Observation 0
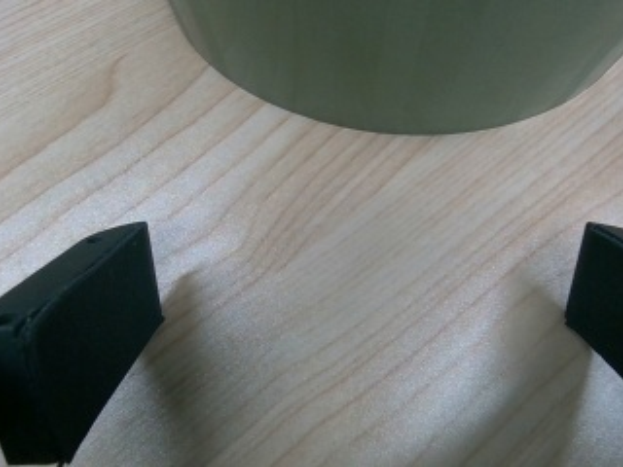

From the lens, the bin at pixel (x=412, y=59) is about 0.093 metres away.
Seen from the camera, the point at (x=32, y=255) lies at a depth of 0.106 metres.
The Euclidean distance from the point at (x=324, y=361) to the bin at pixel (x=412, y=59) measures 0.070 metres.
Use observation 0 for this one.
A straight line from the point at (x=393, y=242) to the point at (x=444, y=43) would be 0.046 metres long.
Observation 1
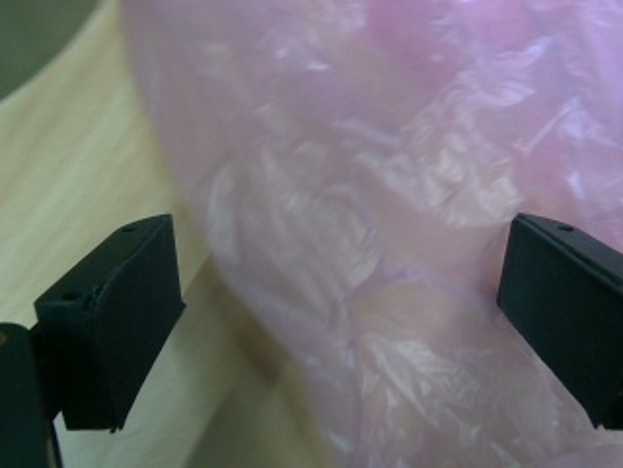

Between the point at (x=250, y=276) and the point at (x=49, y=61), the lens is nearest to the point at (x=250, y=276).
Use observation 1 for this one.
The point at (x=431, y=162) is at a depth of 0.098 metres.
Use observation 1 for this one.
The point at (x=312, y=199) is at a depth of 0.094 metres.
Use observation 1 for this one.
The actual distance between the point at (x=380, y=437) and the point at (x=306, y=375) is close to 0.018 metres.
